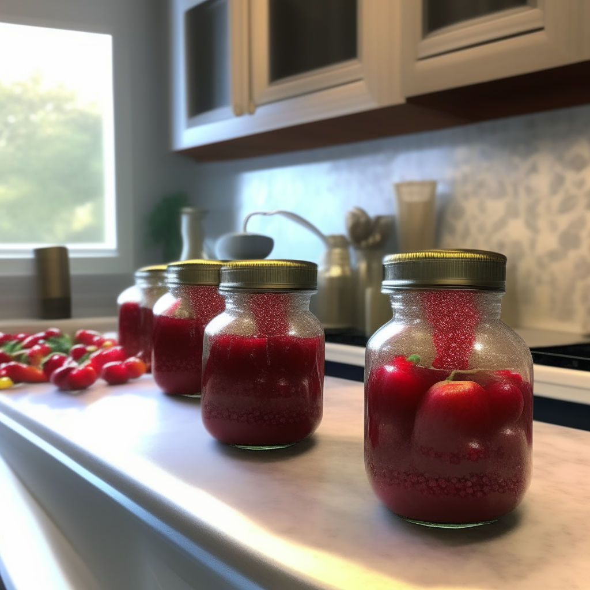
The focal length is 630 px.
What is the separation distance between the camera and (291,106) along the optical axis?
1.84 meters

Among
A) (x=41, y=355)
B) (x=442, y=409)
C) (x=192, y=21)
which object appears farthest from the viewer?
(x=192, y=21)

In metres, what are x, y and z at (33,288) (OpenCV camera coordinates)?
(-1.05, -0.02, 2.55)

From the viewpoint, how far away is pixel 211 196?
290cm

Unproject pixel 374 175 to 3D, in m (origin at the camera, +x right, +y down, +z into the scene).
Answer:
(0.27, -0.40, 2.12)

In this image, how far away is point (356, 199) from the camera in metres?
2.19

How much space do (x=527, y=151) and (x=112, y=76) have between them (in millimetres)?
1834

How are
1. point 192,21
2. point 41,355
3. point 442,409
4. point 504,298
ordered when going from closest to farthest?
point 442,409 → point 41,355 → point 504,298 → point 192,21

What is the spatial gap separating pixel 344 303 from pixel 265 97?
2.21 ft

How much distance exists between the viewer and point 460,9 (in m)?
1.36

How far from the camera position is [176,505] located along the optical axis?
54 cm

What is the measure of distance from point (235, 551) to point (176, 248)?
94.8 inches

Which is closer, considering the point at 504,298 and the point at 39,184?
the point at 504,298

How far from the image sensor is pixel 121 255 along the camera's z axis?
278 centimetres

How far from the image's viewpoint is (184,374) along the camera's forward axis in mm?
954

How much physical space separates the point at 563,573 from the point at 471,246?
4.91 ft

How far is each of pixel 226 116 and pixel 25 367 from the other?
4.12ft

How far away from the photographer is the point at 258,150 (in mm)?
2414

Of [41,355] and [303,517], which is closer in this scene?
[303,517]

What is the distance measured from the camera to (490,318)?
0.55m

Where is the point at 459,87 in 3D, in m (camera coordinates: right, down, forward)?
(0.36, -0.45, 1.39)

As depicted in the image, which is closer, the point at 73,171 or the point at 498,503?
the point at 498,503

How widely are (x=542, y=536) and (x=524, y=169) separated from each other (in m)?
1.39
